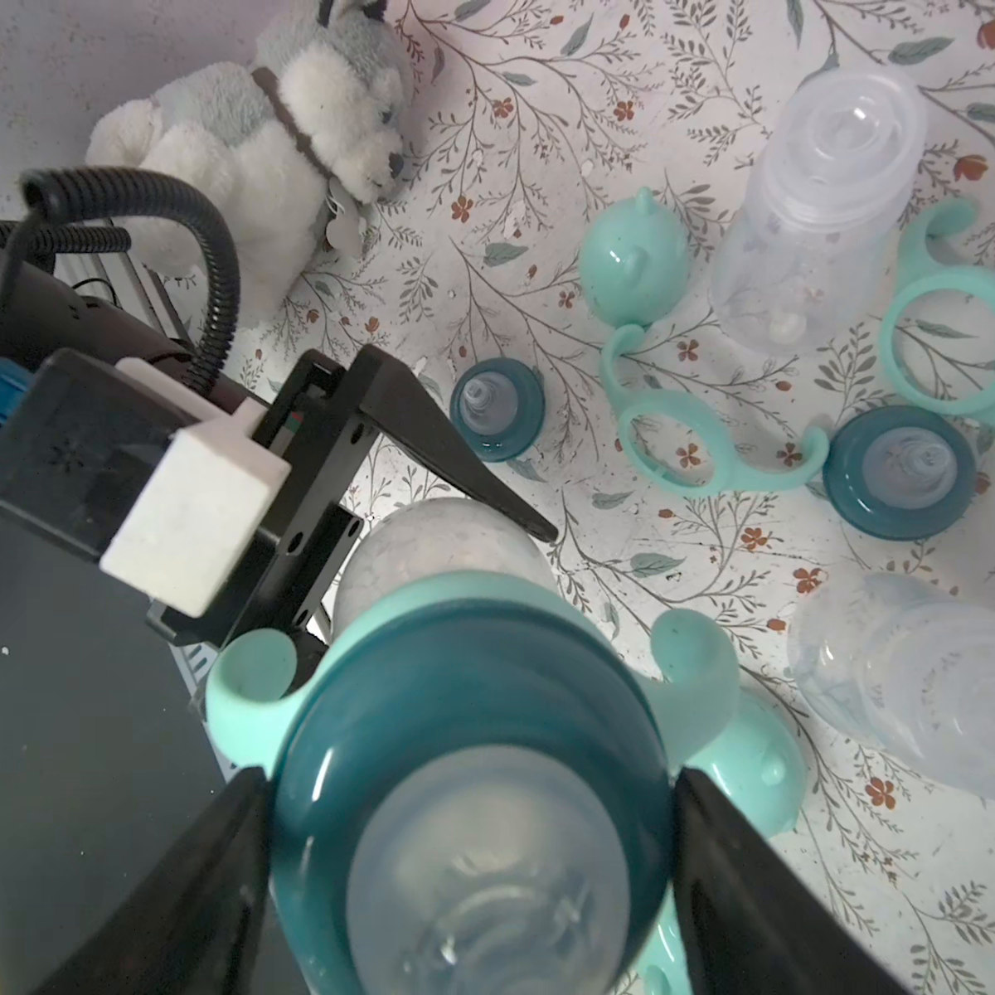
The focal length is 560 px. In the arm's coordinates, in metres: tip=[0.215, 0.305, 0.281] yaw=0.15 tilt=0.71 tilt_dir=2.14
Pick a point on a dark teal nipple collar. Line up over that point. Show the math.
Dark teal nipple collar: at (471, 759)
Spot straight below the gripper: (474, 805)
Gap right in the picture ≈ 0.007 m
Gap up in the picture ≈ 0.013 m
Picture right, in the arm's axes = (cos(yaw), sin(yaw)) = (cos(0.15), sin(0.15)) = (0.989, 0.149)
Picture up, in the arm's axes = (-sin(yaw), cos(yaw)) = (-0.149, 0.989)
Move = gap right * picture right + gap up * picture up = 0.007 * (0.989, 0.149) + 0.013 * (-0.149, 0.989) = (0.005, 0.014) m
New position = tip + move = (0.215, 0.305) + (0.005, 0.014) = (0.220, 0.319) m
Distance to move = sqrt(0.005^2 + 0.014^2) = 0.015 m
Lined up already (within 0.02 m)? 0.015 < 0.02, so yes
